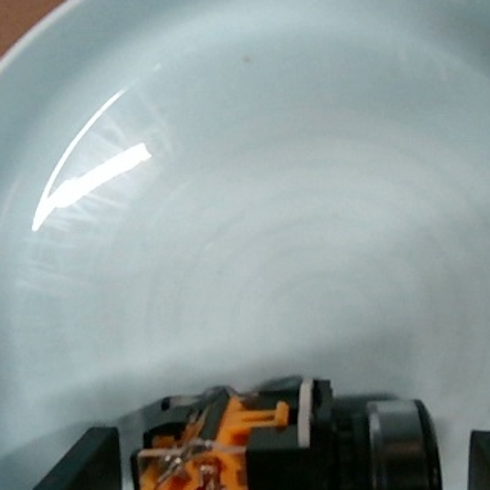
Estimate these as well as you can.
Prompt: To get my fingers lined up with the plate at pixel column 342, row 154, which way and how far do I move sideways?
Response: right by 1.3 centimetres

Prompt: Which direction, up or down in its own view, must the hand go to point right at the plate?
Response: up

